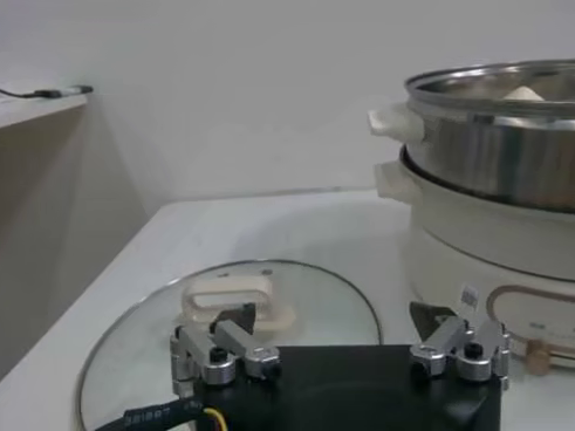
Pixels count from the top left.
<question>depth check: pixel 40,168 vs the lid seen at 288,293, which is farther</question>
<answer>pixel 40,168</answer>
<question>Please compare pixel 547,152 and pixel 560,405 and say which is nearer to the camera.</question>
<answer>pixel 547,152</answer>
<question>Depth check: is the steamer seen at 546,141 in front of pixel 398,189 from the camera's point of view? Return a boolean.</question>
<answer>true</answer>
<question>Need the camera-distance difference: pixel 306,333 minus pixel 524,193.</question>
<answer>12.6cm</answer>
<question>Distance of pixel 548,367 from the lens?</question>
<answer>28.5cm</answer>
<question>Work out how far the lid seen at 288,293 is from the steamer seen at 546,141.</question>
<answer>29.6cm</answer>
